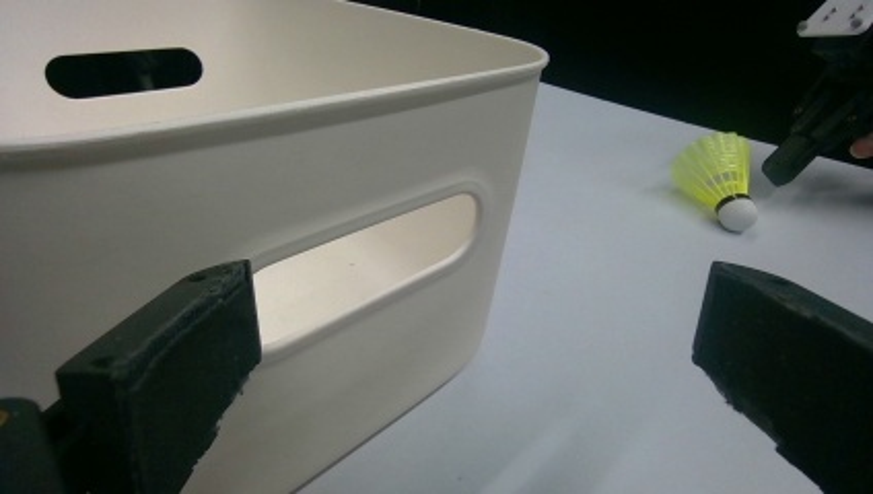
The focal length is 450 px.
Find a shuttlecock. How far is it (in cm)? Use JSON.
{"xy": [711, 165], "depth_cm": 38.2}
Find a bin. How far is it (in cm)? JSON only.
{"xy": [320, 163], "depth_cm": 10.3}
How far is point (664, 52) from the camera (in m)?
0.634
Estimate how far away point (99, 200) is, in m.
0.076
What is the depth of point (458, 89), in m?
0.122
